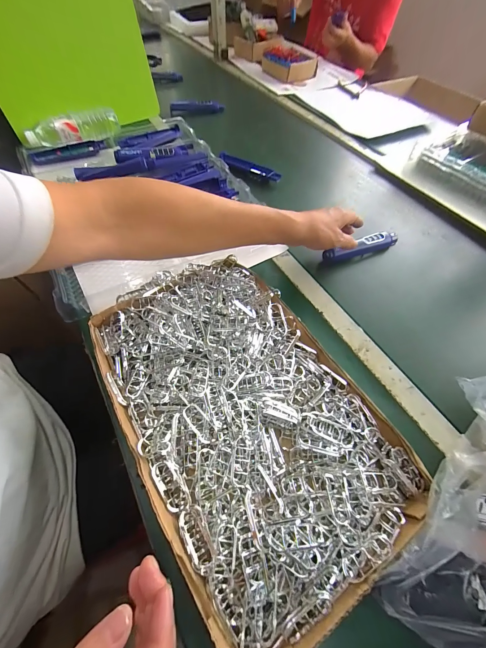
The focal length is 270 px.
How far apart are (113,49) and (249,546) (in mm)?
890

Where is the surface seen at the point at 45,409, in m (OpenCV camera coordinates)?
(-0.328, 0.143, 0.446)

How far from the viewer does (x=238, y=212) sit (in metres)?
0.33

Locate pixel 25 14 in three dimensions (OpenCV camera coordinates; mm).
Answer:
(-404, -577, 499)

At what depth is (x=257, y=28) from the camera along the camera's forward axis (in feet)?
3.90

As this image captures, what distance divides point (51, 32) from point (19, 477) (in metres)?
0.81

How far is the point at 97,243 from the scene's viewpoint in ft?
0.89

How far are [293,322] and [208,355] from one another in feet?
0.44

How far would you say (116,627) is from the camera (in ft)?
0.60

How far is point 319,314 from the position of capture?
454mm

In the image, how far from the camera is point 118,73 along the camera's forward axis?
63.4 centimetres

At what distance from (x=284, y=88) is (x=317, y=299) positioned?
97.1 centimetres

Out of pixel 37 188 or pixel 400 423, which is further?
pixel 400 423

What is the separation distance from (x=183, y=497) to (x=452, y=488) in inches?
10.91

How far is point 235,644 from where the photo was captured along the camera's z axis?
0.748 ft

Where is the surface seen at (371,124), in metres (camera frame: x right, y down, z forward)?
(0.478, -0.739, 0.998)

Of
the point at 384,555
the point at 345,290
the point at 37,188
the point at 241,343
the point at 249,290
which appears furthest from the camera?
the point at 345,290

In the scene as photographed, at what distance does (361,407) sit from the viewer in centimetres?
33.9

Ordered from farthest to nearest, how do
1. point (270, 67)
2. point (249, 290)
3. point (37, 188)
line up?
1. point (270, 67)
2. point (249, 290)
3. point (37, 188)

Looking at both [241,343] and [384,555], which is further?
[241,343]

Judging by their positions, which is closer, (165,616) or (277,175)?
(165,616)

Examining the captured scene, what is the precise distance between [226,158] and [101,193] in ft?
1.71

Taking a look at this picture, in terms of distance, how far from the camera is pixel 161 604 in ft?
0.64
